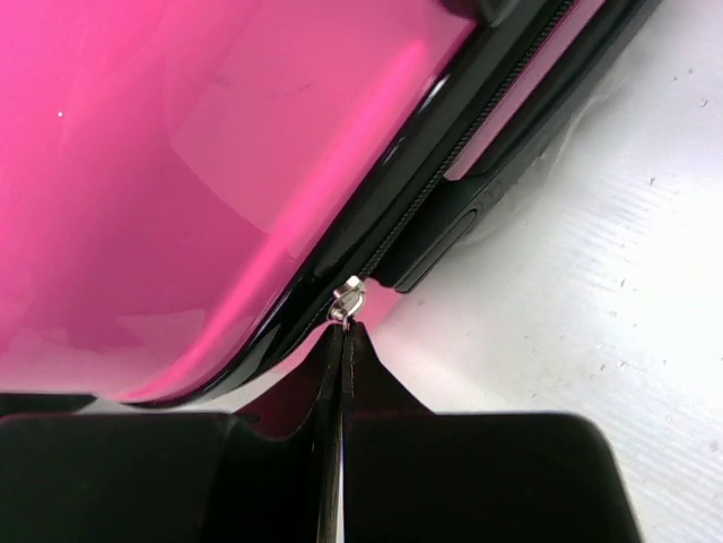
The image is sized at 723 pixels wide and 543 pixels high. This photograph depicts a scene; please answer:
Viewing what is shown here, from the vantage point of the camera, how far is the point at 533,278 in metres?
0.227

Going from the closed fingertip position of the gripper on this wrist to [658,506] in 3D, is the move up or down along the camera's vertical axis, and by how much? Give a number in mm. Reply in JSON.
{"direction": "down", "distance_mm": 78}

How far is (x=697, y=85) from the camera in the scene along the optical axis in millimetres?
212

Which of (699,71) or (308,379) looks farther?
(699,71)

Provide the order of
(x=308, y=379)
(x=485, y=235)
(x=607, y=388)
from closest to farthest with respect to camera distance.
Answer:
(x=308, y=379) < (x=607, y=388) < (x=485, y=235)

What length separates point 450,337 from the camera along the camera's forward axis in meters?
0.239

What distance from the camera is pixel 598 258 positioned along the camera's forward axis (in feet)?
0.708

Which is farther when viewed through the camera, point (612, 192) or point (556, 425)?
point (612, 192)

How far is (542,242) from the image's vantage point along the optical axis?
0.228m

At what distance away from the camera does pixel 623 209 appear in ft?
0.706

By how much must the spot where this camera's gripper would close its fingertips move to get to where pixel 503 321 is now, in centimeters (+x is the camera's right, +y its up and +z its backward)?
(7.7, -0.5, -8.0)

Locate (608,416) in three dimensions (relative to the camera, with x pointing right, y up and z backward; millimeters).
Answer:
(111, -64, -200)

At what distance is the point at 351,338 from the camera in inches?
5.00

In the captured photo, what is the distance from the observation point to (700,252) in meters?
0.198

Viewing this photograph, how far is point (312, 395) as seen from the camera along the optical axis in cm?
8.7

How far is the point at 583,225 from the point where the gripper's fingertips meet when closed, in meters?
0.143

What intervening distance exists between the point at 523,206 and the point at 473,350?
0.263 ft

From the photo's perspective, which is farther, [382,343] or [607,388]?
[382,343]

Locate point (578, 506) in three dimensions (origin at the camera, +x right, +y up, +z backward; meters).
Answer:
(0.014, -0.015, -0.029)

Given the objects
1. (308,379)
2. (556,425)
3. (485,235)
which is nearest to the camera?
(556,425)

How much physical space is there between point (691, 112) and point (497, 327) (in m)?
0.138

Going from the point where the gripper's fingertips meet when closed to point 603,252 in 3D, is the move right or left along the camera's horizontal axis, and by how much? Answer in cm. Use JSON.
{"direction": "right", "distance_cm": 12.2}

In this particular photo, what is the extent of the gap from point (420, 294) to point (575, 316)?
0.262 feet

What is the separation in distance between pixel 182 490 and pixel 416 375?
0.220 metres

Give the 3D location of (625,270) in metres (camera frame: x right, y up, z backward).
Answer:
(0.124, 0.002, -0.210)

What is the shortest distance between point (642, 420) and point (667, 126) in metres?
0.140

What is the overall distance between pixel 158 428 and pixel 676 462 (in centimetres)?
22.3
